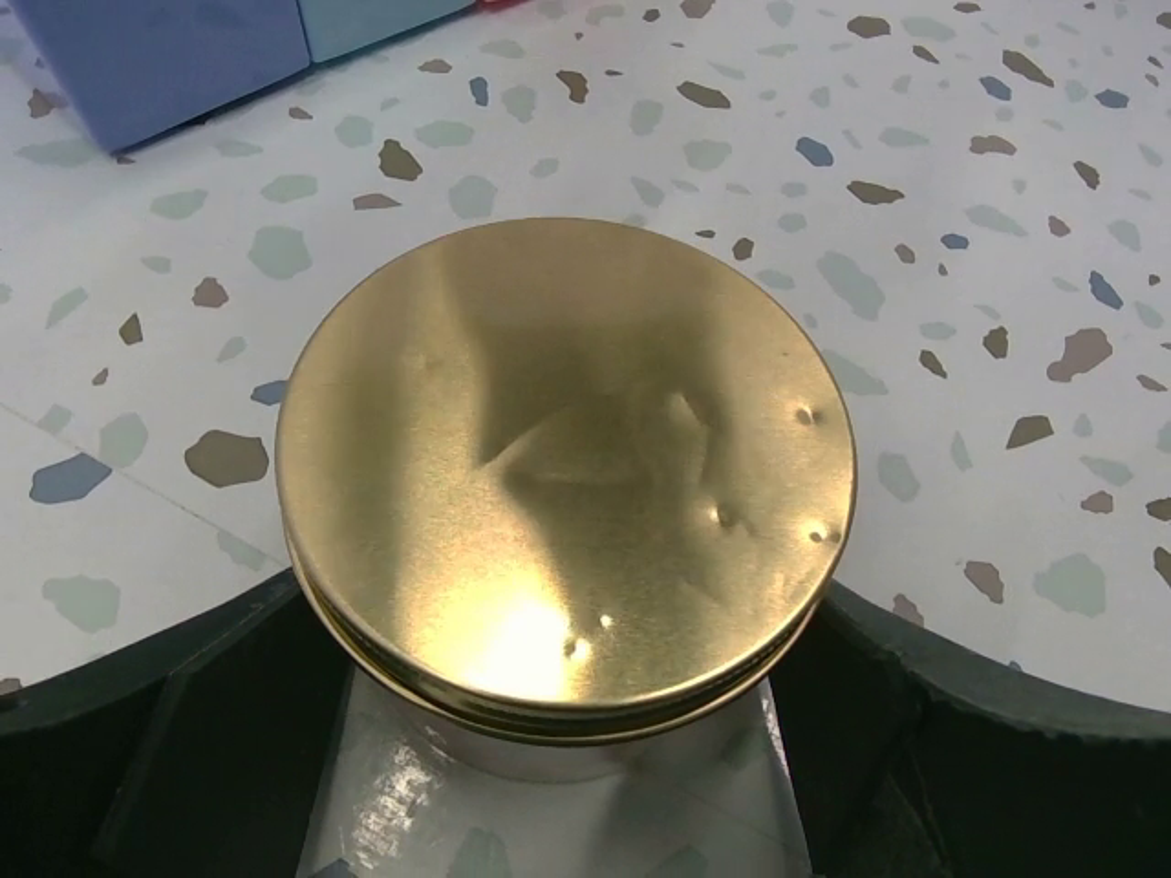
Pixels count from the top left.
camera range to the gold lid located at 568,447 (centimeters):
9.6
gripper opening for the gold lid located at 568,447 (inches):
3.0
